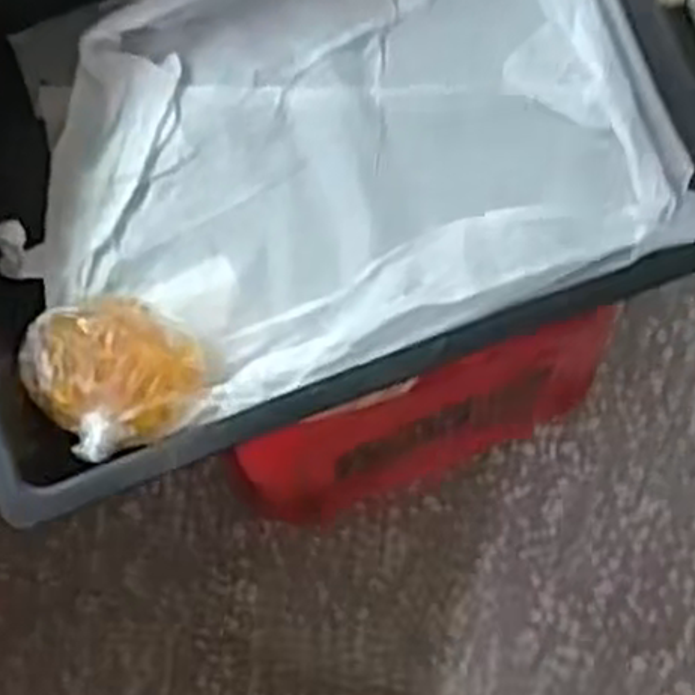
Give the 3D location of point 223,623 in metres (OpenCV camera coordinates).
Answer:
(-0.129, 0.285, 1.177)

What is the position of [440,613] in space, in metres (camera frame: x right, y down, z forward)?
(0.095, 0.274, 1.177)

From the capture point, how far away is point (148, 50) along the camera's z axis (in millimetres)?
709

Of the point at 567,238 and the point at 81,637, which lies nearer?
the point at 567,238

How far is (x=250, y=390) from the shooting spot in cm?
67.4

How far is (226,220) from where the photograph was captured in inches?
28.02

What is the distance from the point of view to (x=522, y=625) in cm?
117.3

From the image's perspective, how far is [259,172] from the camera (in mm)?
716

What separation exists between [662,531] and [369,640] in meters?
0.323

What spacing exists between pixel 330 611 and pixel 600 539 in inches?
11.41

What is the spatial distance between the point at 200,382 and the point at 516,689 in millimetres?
641

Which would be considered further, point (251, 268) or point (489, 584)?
point (489, 584)

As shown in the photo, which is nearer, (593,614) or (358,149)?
(358,149)

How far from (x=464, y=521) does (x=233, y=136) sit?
59.6cm

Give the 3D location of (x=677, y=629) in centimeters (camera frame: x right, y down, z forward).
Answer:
(33.8, 28.8, 116.8)

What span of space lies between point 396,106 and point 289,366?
18.3 centimetres

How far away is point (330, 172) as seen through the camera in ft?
2.355

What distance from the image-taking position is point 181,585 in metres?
1.182

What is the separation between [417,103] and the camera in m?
0.718

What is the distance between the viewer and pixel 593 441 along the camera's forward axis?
118.3 cm

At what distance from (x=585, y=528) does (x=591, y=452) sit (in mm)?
79
